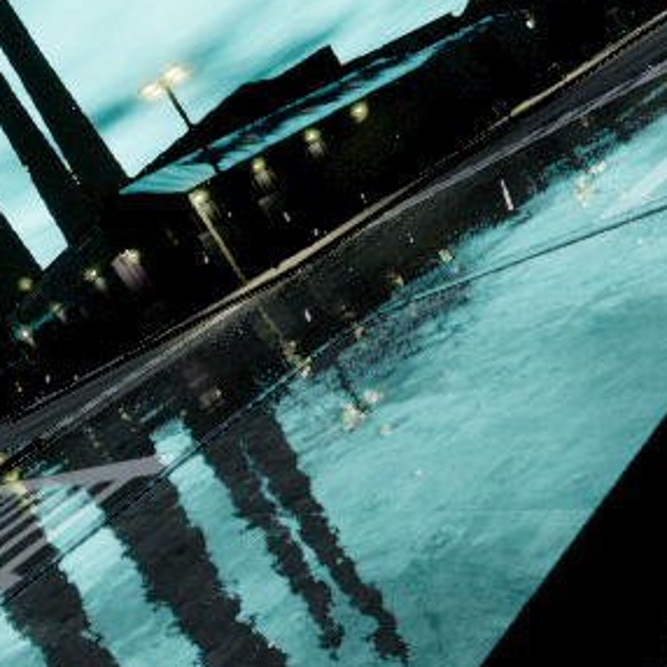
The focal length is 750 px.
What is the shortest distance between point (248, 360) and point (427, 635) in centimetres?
1113

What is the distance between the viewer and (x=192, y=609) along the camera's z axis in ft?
12.6

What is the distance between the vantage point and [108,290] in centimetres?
4600

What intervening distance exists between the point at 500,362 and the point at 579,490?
193 centimetres

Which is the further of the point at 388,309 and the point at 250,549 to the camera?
the point at 388,309

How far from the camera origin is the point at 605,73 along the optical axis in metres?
33.7

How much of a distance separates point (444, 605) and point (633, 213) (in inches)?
183

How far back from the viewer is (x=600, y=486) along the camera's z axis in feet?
9.65

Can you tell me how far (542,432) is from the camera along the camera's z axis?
362cm

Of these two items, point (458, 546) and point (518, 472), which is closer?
point (458, 546)

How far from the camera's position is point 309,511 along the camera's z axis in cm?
426

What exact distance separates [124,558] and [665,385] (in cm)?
379

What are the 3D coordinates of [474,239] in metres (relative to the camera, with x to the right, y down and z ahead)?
(2.09, -1.46, 11.87)

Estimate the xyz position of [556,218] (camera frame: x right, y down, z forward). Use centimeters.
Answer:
(271, -145, 978)

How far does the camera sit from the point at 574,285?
5.54m

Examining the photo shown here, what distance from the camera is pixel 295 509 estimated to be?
441cm

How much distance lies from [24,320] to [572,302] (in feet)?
200

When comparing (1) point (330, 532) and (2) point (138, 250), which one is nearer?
(1) point (330, 532)

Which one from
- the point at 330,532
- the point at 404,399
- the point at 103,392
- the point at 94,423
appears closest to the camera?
the point at 330,532

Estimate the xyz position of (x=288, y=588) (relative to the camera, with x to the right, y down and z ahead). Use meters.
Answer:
(-0.23, 1.19, 3.50)

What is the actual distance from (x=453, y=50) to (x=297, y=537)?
108 ft

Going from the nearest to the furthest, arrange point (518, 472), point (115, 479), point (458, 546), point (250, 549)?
point (458, 546) → point (518, 472) → point (250, 549) → point (115, 479)

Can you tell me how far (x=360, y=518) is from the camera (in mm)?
3799
